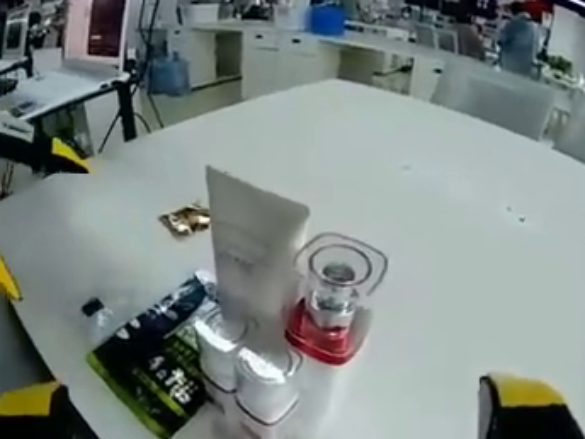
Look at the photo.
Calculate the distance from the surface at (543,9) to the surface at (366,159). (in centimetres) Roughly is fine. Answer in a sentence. The estimated distance from the surface at (366,159) to the surface at (543,9) is 560 cm.
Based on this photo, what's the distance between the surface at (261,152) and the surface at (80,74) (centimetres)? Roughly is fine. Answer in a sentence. A string stretched from the surface at (261,152) to the surface at (80,74) would measure 47 cm.
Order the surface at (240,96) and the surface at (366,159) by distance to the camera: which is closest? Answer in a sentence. Of the surface at (240,96) and the surface at (366,159), the camera is closer to the surface at (366,159).
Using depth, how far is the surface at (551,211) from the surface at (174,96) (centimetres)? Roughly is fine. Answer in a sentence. Going straight from the surface at (551,211) to the surface at (174,96) covers 355 cm.
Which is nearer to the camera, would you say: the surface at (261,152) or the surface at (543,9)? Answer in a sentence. In the comparison between the surface at (261,152) and the surface at (543,9), the closer to the camera is the surface at (261,152).
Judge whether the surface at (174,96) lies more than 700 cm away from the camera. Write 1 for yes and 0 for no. 0
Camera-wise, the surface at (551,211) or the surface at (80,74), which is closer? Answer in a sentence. Comparing how far the surface at (551,211) and the surface at (80,74) are from the camera, the nearer is the surface at (551,211).
